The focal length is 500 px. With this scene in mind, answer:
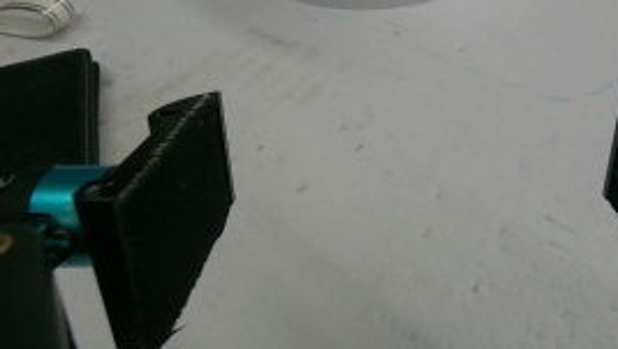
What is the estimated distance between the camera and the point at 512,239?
0.178 m

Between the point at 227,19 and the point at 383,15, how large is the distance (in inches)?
3.58

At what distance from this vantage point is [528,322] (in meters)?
0.158

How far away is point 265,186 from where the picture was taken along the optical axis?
211 mm

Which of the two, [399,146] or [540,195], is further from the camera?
[399,146]

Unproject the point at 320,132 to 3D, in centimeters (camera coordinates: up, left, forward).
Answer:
(1.9, -0.6, 22.8)

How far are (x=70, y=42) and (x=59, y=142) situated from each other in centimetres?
10.4

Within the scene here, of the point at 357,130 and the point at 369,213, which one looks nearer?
the point at 369,213

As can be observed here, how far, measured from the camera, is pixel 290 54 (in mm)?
269

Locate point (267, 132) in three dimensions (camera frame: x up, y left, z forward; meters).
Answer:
(0.019, 0.018, 0.232)

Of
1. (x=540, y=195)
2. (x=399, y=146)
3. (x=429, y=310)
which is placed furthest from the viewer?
(x=399, y=146)

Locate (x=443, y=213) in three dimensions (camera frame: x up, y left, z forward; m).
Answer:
(-0.015, -0.052, 0.190)

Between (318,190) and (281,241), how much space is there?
0.088 ft

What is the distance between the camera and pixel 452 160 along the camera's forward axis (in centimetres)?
20.6

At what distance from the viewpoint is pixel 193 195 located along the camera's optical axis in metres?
0.096

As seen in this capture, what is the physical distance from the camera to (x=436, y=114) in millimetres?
225

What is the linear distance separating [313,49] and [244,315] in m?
0.150

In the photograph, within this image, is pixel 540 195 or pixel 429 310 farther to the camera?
pixel 540 195

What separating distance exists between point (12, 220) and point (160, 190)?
0.021 m

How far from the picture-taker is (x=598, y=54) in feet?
0.776

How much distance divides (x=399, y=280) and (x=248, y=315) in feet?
0.172

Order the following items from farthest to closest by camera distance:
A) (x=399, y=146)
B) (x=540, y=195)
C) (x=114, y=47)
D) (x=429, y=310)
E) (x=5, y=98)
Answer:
1. (x=114, y=47)
2. (x=5, y=98)
3. (x=399, y=146)
4. (x=540, y=195)
5. (x=429, y=310)

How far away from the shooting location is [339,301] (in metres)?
0.174
